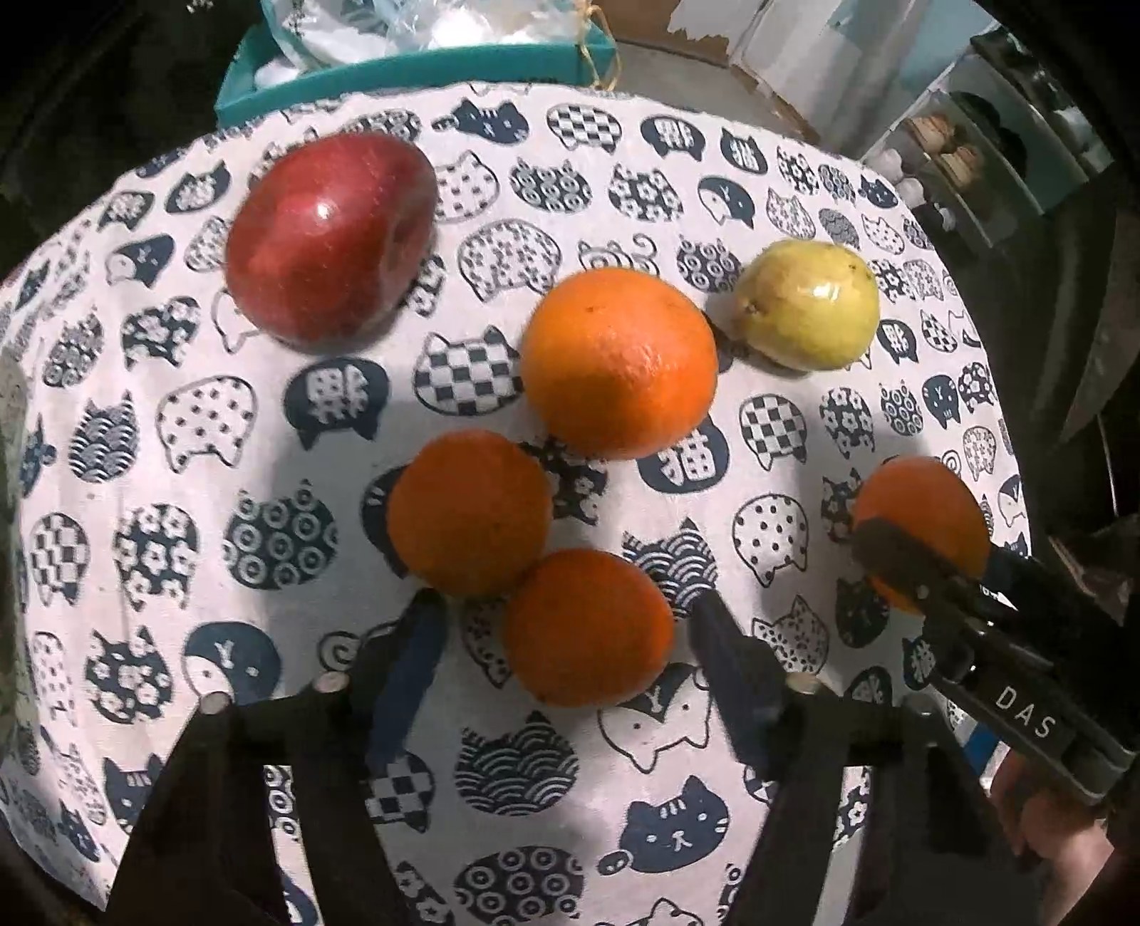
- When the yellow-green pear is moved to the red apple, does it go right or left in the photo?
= left
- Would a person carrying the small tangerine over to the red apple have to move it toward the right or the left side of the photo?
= left
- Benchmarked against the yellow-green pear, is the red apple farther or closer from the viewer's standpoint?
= closer
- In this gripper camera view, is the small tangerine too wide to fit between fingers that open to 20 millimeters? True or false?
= true
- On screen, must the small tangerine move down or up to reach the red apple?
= up
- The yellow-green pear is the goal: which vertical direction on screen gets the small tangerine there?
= up
